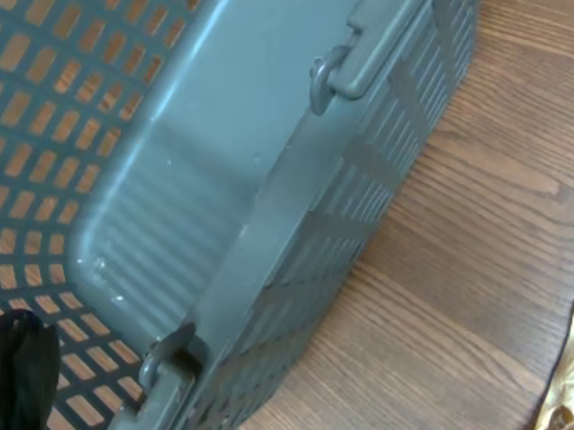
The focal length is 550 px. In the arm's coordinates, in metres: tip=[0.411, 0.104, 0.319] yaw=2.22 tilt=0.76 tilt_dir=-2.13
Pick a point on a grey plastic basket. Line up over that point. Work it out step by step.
Grey plastic basket: at (124, 57)
Spot straight below the gripper: (448, 300)
Error right in the image ≈ -0.240 m
Error up in the image ≈ 0.186 m
Image right, in the arm's axes = (cos(yaw), sin(yaw)) = (cos(2.22), sin(2.22)) = (-0.605, 0.797)
Image up, in the arm's axes = (-sin(yaw), cos(yaw)) = (-0.797, -0.605)
Move = error right × image right + error up × image up = -0.240 × (-0.605, 0.797) + 0.186 × (-0.797, -0.605) = (-0.003, -0.304) m
Target = tip + move = (0.411, 0.104) + (-0.003, -0.304) = (0.408, -0.200) m
Distance to move = √((-0.003)² + (-0.304)²) = 0.304 m
Lined up before the move (within 0.02 m)? 0.304 ≥ 0.02, so no
